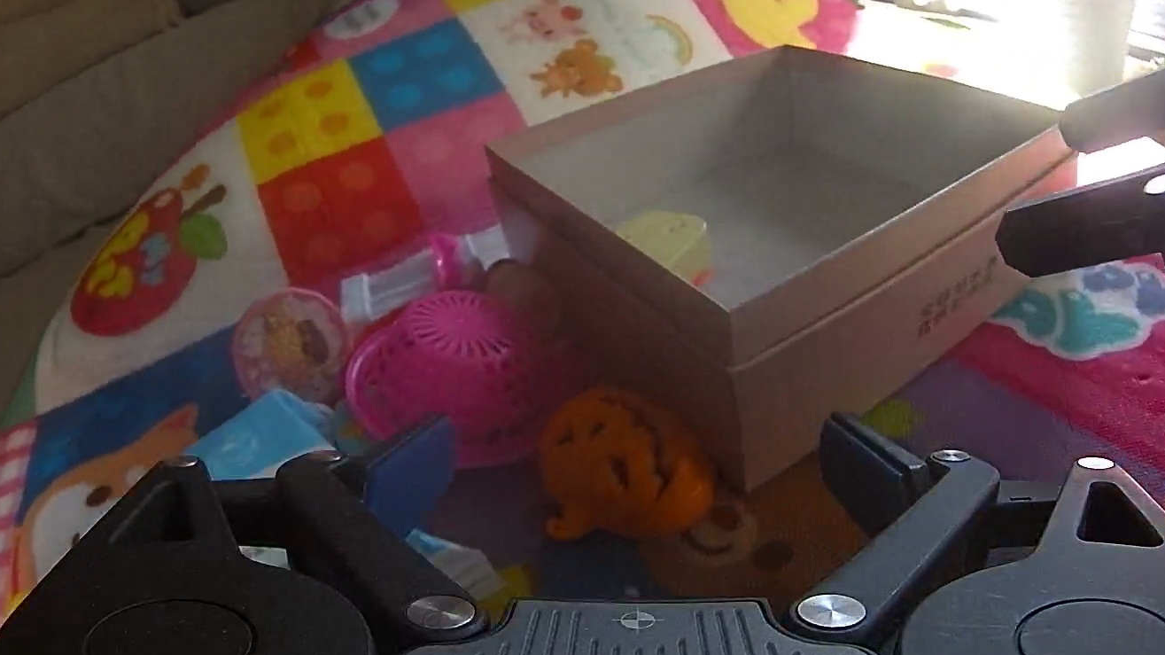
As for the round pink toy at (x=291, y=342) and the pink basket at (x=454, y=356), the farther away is the round pink toy.
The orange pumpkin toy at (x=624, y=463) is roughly 53 millimetres across.
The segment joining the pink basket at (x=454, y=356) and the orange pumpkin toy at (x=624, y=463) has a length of 65 millimetres.
